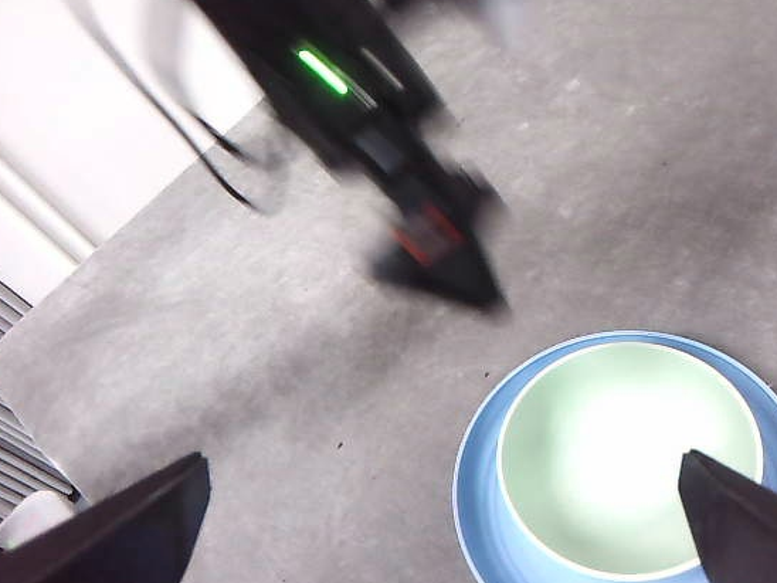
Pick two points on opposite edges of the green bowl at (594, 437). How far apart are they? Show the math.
True size ≈ 13.9 cm
Opposite edges: (553, 554), (697, 359)
Size in pixels = √((697 − 553)² + (554 − 359)²) = 242 px
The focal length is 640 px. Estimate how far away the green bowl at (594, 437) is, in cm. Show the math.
Depth = focal length × true size ÷ size in pixels = 640 × 13.9 ÷ 242 = 36.8 cm
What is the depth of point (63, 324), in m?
0.693
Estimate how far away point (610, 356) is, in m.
0.396
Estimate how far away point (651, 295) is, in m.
0.463
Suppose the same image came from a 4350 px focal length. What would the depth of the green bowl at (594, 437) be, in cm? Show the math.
Depth = focal length × true size ÷ size in pixels = 4350 × 13.9 ÷ 242 = 249.9 cm
